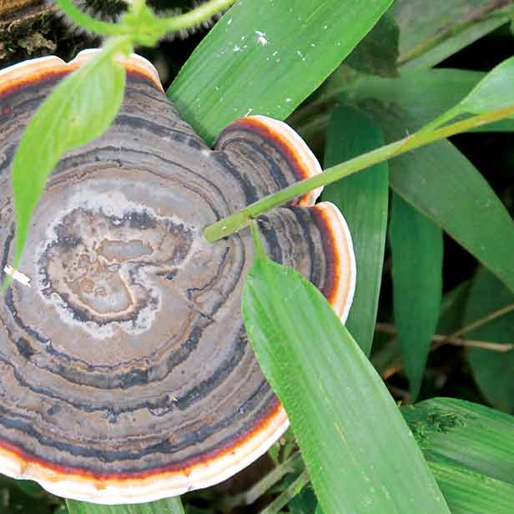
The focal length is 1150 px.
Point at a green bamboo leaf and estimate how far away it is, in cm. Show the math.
Position in the image: (360, 213)
Edge pixels: (352, 108), (370, 351)
Size in pixels = sqrt((370 - 352)**2 + (351 - 108)**2) = 244 px
True size ~ 5.9 cm
Depth = focal length * true size / size in pixels = 1150 * 5.9 / 244 = 27.8 cm
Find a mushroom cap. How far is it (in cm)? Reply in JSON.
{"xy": [99, 290], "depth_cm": 23.3}
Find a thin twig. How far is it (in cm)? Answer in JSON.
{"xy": [453, 340], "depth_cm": 33.9}
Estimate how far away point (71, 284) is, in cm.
23.3
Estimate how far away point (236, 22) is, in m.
0.256
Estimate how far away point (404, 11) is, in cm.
31.2
